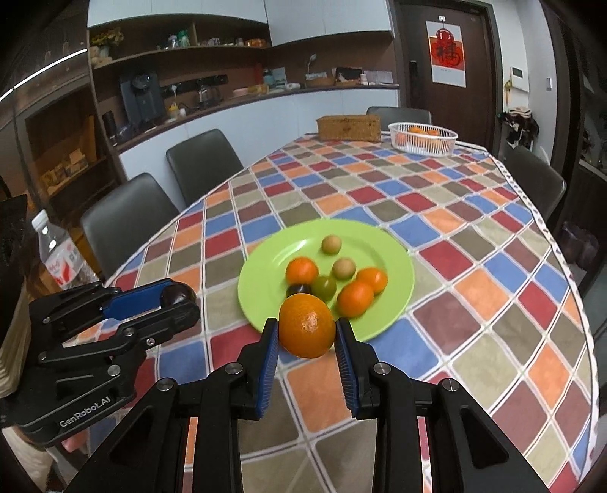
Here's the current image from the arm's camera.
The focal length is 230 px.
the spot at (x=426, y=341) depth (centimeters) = 21.1
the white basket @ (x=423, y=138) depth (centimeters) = 61.2
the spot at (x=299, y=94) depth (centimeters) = 162.9
